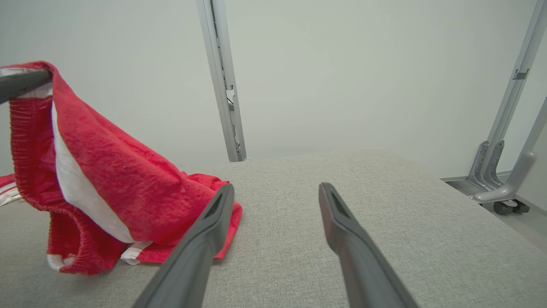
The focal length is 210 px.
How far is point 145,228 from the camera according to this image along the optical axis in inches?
8.68

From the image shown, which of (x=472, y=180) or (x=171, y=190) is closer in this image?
(x=171, y=190)

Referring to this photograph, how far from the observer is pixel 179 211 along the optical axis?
23.0cm

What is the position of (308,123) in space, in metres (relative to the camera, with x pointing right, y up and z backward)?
(0.128, 0.100, -0.732)

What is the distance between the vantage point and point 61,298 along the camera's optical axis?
20.1 cm

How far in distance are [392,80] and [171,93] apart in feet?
2.312

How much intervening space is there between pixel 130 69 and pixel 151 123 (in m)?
0.172

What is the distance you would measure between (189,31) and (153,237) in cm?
58.9

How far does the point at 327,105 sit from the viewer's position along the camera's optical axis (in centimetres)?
70.5

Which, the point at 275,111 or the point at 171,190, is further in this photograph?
the point at 275,111

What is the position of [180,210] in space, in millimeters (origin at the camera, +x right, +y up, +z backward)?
(-98, -63, -230)

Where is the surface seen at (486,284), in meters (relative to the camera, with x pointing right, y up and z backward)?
(0.197, -0.120, -0.182)

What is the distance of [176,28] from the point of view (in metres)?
0.598

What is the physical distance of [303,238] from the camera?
0.826 ft

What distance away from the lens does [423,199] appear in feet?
1.009

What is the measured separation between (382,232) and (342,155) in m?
0.244

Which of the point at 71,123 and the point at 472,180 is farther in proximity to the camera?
the point at 472,180

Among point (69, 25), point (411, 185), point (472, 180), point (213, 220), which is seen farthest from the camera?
point (472, 180)

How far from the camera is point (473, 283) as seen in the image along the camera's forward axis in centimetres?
18.4

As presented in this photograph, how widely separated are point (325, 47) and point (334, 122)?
24.1cm

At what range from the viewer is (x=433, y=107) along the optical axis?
705mm

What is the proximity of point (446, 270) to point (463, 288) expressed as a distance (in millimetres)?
20

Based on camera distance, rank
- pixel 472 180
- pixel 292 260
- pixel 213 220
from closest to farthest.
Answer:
pixel 213 220, pixel 292 260, pixel 472 180
